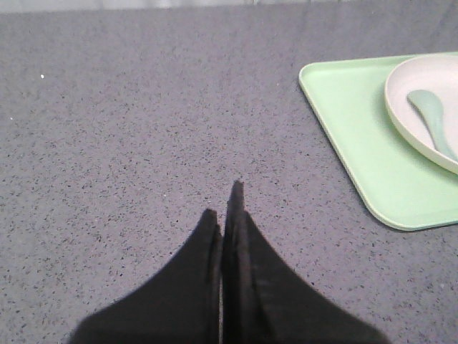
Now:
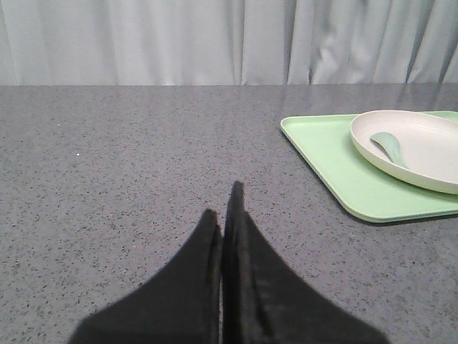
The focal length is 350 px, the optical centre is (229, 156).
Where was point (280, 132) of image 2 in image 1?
[298, 87]
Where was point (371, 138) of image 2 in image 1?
[408, 97]
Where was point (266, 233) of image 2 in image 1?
[275, 246]
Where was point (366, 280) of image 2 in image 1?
[386, 312]
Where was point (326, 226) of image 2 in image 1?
[345, 234]
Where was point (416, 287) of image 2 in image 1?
[441, 324]
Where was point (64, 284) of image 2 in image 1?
[46, 324]
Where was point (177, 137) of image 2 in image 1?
[174, 97]
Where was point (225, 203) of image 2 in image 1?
[227, 202]
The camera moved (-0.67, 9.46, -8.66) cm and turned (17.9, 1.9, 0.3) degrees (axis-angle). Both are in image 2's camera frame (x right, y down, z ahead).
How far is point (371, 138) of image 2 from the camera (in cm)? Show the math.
Match in image 1: (408, 97)
Lens distortion: small
Corrected for the turn = (408, 97) rotated by (-17.9, -1.9, -0.3) degrees = (393, 206)
Disparity in y = 206 − 138 = 68 px
Pixels from centre = 206 − 156 = 50 px
Depth = (focal length × move down − pixels from centre × move ahead) ÷ disparity = (350 × 9.46 − 50 × (-8.66)) ÷ 68 = (3311 − (-433)) ÷ 68 = 3744 ÷ 68 = 55.1 cm
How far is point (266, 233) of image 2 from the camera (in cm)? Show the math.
Match in image 1: (275, 246)
Lens distortion: small
Corrected for the turn = (275, 246) rotated by (-17.9, -1.9, -0.3) degrees = (270, 376)
Disparity in y = 376 − 233 = 143 px
Pixels from centre = 376 − 156 = 220 px
Depth = (focal length × move down − pixels from centre × move ahead) ÷ disparity = (350 × 9.46 − 220 × (-8.66)) ÷ 143 = (3311 − (-1905.2)) ÷ 143 = 5216.2 ÷ 143 = 36.5 cm
